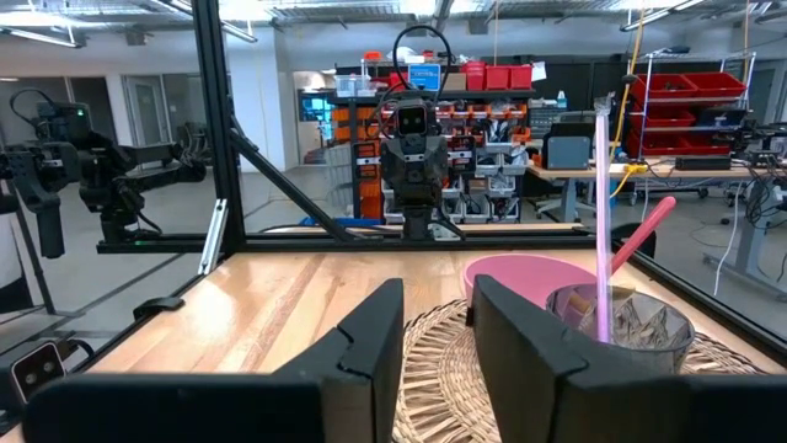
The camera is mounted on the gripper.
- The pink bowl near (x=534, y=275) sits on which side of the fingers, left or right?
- right
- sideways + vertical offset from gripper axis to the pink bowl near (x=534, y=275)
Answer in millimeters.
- 160 millimeters right, then 176 millimeters down
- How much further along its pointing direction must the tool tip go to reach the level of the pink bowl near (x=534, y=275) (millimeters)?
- 343 millimeters
